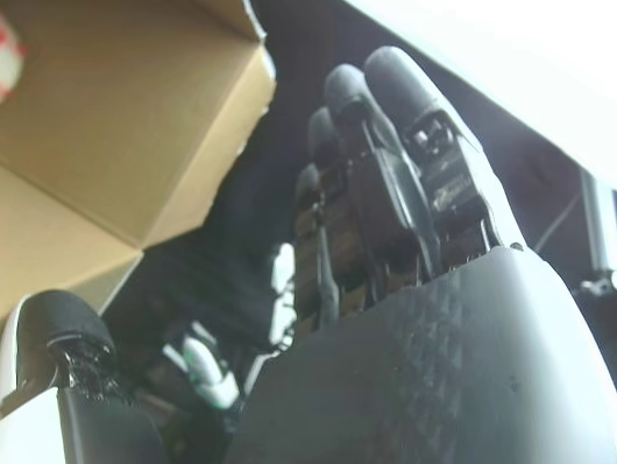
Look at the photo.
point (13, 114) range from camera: 22.9 cm
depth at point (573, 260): 39.4 cm
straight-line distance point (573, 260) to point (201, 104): 39.8 cm
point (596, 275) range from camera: 37.1 cm
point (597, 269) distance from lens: 37.2 cm
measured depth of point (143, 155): 22.8 cm
